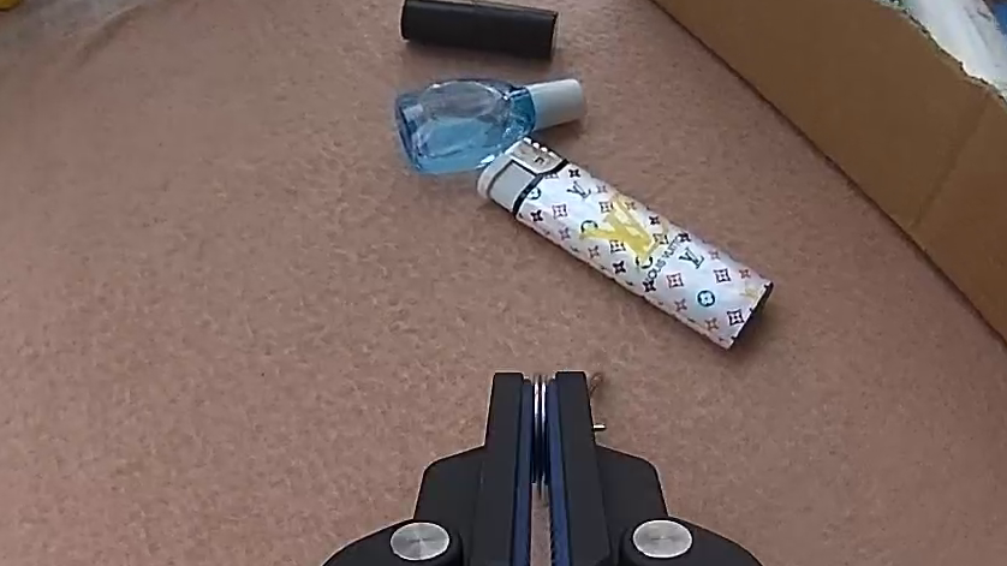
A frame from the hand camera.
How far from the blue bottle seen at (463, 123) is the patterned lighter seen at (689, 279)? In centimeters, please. They're about 8 cm apart.
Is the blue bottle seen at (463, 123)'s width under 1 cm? No.
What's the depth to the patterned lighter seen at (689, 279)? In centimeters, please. I'd estimate 18 cm.
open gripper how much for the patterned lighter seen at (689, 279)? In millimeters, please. Roughly 21 mm.
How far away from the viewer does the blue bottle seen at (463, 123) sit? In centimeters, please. That's 20 cm.
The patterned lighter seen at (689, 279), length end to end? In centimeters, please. I'd put the patterned lighter seen at (689, 279) at 8 cm.
